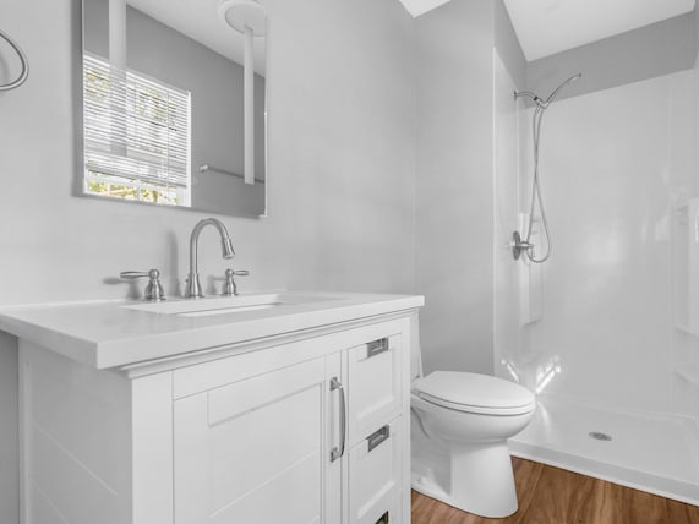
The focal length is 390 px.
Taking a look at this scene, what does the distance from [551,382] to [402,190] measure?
5.69 feet

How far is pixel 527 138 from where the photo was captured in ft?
8.79

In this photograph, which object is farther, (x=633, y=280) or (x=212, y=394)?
(x=633, y=280)

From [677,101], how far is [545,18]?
93cm

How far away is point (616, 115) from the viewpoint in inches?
96.8

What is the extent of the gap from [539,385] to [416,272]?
1297 mm

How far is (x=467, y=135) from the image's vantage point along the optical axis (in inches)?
83.6

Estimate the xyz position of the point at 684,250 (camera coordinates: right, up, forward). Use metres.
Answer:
(1.98, 0.07, 2.23)

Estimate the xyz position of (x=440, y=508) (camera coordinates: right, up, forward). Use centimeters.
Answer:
(37, -100, 156)

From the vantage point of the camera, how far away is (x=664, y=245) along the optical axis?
2.30 metres

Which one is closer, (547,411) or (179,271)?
(179,271)

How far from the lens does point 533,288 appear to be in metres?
2.60

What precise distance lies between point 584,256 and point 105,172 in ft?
8.86

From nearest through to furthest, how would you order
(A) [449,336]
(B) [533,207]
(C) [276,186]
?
(C) [276,186] < (A) [449,336] < (B) [533,207]

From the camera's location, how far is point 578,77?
2.42 m

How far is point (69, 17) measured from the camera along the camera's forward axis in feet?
3.08

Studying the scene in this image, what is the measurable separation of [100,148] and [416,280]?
1716 mm

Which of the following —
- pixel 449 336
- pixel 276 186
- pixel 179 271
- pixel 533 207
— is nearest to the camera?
pixel 179 271

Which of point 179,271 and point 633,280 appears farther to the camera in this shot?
point 633,280

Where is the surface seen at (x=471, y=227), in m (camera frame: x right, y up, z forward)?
(0.67, 0.19, 2.11)

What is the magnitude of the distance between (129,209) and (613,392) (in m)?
2.87

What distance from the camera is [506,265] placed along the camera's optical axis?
7.28 ft

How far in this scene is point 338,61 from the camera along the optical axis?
1.74 meters
